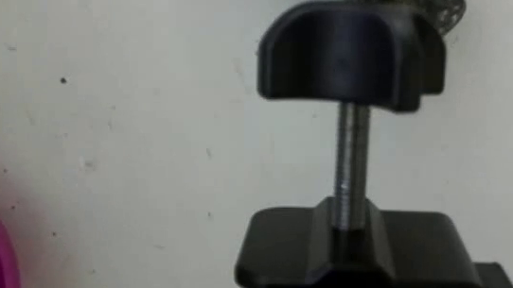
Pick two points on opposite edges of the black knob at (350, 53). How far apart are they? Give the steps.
Real size ≈ 1.8 cm
Endpoints: (346, 103), (356, 3)
Size in pixels = √((356 − 346)² + (103 − 3)²) = 100 px
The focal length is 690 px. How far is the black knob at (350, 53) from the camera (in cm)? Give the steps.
Depth = focal length × real size ÷ size in pixels = 690 × 1.8 ÷ 100 = 12.4 cm
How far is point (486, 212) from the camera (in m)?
0.257
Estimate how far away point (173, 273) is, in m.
0.230
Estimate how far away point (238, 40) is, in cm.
22.1
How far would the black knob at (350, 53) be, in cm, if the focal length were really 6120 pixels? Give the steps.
Depth = focal length × real size ÷ size in pixels = 6120 × 1.8 ÷ 100 = 110.2 cm
